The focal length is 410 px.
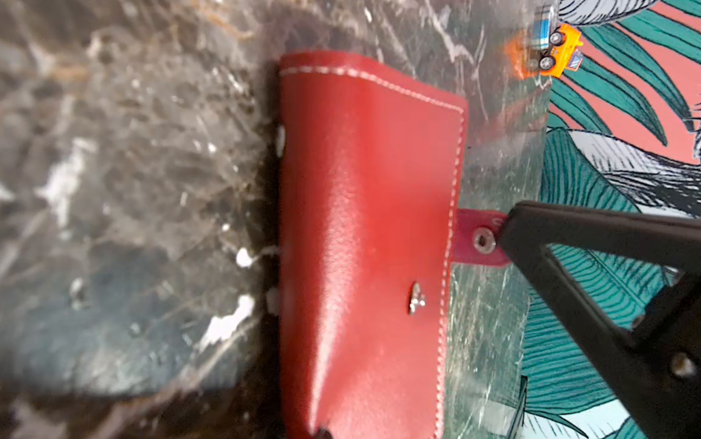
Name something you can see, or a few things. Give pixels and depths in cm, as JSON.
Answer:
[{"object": "card holder", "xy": [366, 259], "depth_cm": 9.7}, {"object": "small orange toy car", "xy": [549, 48], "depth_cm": 43.8}]

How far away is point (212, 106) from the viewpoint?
0.070m

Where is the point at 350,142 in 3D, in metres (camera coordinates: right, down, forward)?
(-0.001, -0.015, 0.085)

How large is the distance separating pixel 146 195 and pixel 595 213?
5.90 inches

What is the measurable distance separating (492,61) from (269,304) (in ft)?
0.752

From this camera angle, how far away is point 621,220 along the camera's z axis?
0.147 meters

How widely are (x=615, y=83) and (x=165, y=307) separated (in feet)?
2.290

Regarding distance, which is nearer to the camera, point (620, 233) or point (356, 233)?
point (356, 233)

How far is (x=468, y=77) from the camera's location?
8.58 inches

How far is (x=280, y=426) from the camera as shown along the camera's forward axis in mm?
98

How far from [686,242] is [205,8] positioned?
0.146m

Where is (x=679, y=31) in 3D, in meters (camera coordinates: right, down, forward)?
(0.416, -0.225, 0.579)

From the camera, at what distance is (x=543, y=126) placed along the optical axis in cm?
53.6

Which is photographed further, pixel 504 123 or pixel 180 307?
pixel 504 123

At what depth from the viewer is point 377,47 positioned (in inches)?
4.90

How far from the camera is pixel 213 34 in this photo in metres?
0.069

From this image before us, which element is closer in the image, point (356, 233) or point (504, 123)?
point (356, 233)

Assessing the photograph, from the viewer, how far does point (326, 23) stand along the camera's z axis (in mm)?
100
